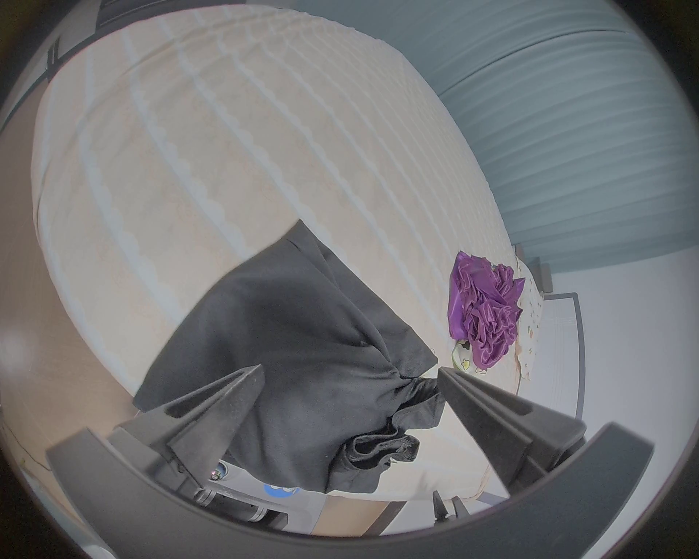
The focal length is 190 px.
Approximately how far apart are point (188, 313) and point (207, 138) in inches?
6.75

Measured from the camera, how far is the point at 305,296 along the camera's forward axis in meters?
0.164

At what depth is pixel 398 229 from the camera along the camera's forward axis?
0.283m

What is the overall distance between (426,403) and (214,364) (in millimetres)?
254

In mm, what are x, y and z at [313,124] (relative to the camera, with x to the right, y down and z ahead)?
(-48, -213, 212)

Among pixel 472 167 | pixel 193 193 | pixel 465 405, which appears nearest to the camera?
pixel 465 405

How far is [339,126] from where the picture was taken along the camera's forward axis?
239 mm

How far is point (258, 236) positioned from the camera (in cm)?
16.2

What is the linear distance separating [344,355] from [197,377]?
129 millimetres

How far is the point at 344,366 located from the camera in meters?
0.176

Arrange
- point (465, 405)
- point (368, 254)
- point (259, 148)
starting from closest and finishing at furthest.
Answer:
point (465, 405), point (259, 148), point (368, 254)

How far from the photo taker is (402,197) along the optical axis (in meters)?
0.303

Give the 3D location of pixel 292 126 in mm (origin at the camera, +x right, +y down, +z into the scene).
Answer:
(-70, -194, 193)

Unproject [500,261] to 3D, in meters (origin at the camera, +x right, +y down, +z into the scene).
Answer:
(0.695, -0.082, 0.716)

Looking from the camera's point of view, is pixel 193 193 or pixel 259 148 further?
pixel 259 148

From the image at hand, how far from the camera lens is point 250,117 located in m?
0.162

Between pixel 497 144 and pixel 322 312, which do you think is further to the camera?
pixel 497 144

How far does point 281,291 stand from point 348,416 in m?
0.145

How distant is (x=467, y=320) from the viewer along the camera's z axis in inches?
12.91

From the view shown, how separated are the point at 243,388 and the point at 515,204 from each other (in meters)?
1.782

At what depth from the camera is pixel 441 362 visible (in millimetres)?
317

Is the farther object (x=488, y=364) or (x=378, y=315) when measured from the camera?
(x=488, y=364)

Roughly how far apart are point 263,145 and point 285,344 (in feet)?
0.689
